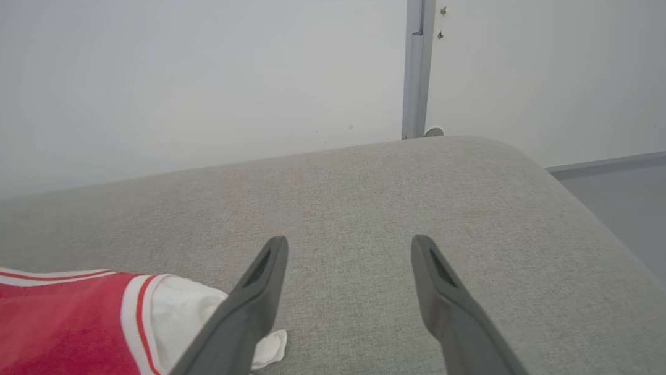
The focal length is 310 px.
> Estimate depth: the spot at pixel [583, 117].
69.2 cm.
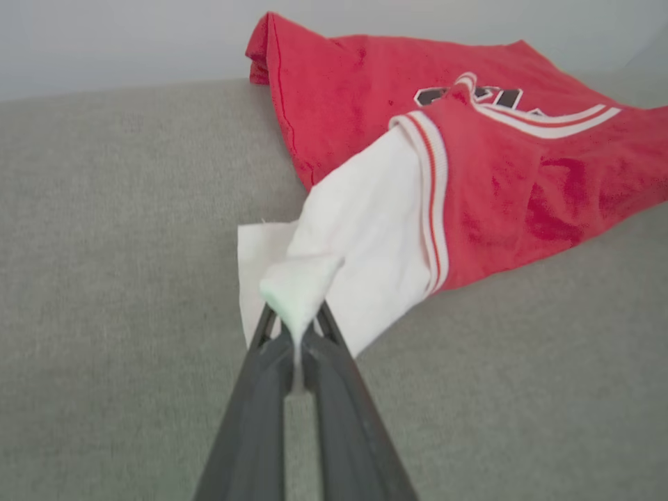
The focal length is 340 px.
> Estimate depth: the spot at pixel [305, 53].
26.8 cm.
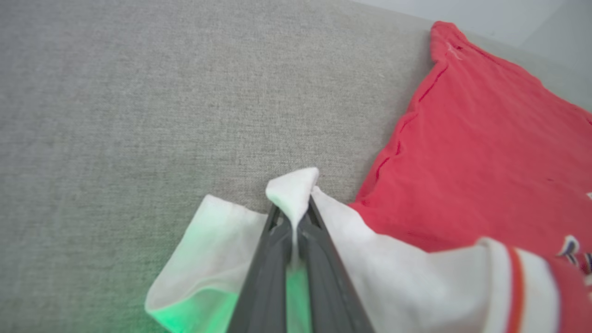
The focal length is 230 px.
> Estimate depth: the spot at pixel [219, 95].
13.5 cm.
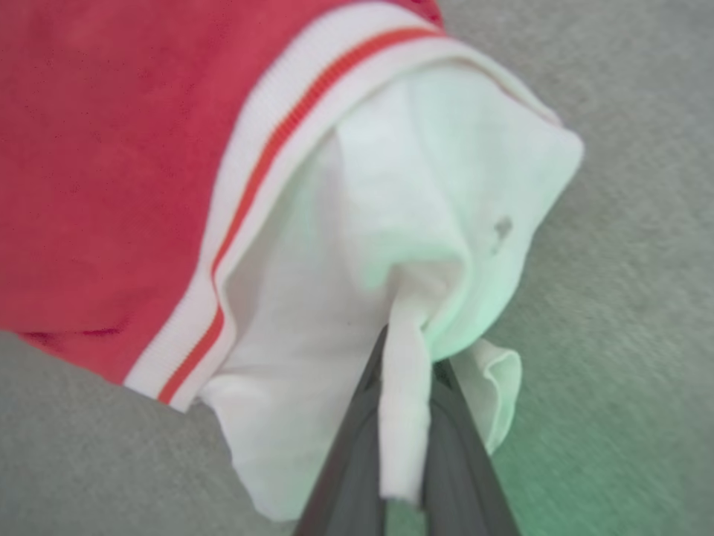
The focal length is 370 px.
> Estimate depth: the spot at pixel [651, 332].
9.9 cm.
